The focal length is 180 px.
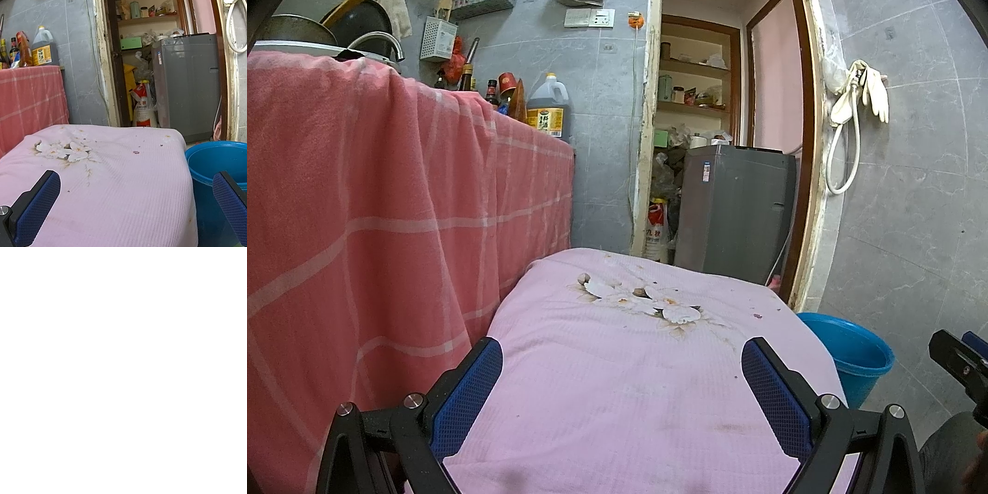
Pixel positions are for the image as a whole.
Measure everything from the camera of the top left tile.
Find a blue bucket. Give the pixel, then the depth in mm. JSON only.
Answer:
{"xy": [231, 158], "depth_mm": 510}

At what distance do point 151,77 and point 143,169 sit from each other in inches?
64.72

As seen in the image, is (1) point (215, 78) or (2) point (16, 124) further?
(1) point (215, 78)

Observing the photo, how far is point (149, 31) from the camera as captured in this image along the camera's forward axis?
198.7 cm

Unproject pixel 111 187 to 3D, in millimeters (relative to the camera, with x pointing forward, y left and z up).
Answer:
(290, 21, -106)

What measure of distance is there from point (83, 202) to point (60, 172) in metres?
0.108

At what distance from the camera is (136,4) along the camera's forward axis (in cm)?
188.1

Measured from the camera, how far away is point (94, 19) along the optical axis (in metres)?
0.844

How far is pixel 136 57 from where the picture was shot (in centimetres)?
183.5

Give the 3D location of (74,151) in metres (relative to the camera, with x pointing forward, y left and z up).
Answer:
(0.437, 0.120, -0.070)

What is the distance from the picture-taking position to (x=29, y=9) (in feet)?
2.733

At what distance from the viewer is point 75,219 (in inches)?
8.69

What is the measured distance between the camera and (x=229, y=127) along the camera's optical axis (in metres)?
0.983

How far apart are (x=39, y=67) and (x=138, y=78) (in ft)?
4.449

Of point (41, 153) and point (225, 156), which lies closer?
point (41, 153)

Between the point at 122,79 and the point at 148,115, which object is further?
the point at 148,115

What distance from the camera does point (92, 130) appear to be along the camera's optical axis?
1.896 feet

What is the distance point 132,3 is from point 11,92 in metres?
1.991
